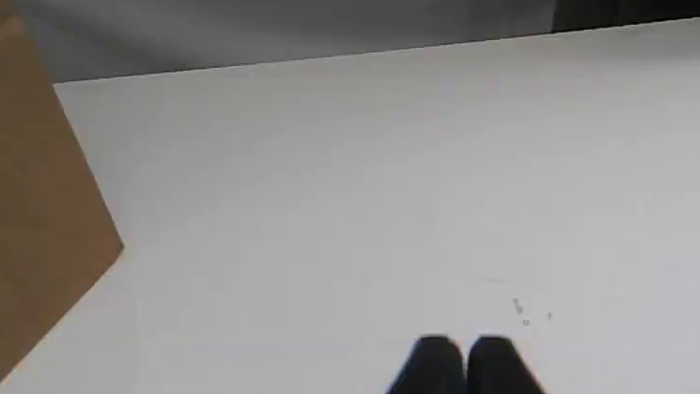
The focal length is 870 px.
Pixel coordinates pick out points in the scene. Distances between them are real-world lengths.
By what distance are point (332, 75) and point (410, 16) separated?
0.690m

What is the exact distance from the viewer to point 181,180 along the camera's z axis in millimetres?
570

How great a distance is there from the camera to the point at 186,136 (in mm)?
622

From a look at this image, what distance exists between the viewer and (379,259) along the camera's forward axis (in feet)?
1.507

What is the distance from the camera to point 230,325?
1.430 ft

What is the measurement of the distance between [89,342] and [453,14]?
38.59 inches

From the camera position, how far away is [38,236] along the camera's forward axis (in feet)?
1.477

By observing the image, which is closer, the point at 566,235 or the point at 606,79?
the point at 566,235

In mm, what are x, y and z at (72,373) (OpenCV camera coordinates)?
(-128, 82, 429)

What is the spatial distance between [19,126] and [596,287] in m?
0.287

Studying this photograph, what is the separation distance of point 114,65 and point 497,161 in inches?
41.20

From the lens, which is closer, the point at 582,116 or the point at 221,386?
the point at 221,386

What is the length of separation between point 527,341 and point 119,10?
114.0 cm

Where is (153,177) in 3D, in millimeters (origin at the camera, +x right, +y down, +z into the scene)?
(-125, -13, 581)

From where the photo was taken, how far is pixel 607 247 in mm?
433

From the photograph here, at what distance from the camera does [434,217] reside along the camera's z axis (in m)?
0.483

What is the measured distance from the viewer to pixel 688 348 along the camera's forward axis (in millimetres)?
364

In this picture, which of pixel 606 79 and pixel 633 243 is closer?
pixel 633 243

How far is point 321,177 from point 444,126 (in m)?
0.091

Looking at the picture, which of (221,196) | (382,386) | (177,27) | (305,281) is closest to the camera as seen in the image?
(382,386)

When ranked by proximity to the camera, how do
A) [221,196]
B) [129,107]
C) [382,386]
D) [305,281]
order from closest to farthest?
[382,386], [305,281], [221,196], [129,107]

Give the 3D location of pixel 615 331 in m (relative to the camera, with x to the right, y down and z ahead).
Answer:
(0.119, 0.061, 0.381)

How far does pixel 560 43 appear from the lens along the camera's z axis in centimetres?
65.4
